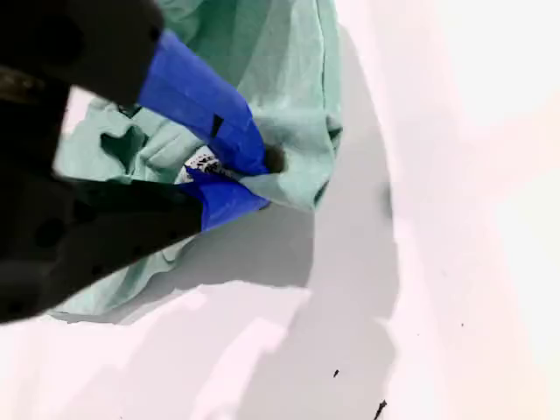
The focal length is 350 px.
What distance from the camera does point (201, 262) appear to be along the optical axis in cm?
19.4
